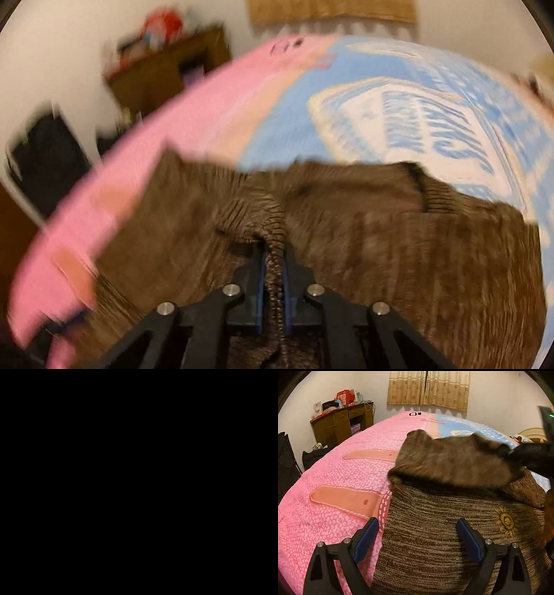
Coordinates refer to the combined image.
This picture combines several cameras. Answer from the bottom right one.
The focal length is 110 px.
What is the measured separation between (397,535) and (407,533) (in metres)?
0.011

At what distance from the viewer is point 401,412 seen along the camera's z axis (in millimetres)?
902

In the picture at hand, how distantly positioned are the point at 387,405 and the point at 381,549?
2.316m

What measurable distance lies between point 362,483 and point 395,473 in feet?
0.173

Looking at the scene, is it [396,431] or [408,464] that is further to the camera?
[396,431]

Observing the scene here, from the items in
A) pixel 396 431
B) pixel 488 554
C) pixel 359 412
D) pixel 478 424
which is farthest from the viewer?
pixel 359 412

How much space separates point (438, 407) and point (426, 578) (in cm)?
221.7

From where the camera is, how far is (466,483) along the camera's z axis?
13.5 centimetres

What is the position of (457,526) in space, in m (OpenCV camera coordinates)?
(0.045, 0.047, 0.103)

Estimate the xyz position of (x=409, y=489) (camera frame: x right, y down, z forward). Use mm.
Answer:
(-8, 8, 135)

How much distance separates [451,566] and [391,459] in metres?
0.191

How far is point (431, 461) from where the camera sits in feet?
0.535

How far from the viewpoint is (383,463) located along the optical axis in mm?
183

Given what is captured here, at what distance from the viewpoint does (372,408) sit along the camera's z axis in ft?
5.525

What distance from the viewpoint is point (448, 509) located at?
123 millimetres

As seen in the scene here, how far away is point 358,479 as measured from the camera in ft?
0.492

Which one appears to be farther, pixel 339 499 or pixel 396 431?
pixel 396 431

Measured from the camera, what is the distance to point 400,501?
4.83 inches

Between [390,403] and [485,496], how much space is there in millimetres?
2206

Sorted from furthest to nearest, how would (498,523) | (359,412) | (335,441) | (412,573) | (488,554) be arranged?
(359,412), (335,441), (498,523), (412,573), (488,554)

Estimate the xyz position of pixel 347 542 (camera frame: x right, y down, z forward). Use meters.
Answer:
(-0.053, 0.045, 0.060)

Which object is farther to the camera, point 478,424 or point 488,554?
point 478,424

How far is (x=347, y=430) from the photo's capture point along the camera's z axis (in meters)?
1.169
